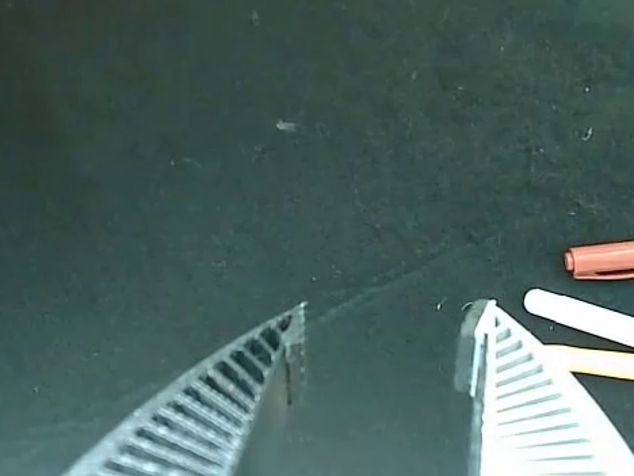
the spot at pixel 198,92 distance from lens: 33.7 centimeters.
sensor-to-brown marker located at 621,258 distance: 27.0 centimeters.
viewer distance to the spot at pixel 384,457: 30.3 centimeters.
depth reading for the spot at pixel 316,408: 31.4 centimeters.
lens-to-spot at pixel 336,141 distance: 31.4 centimeters.
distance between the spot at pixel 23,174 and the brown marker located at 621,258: 32.1 centimeters.
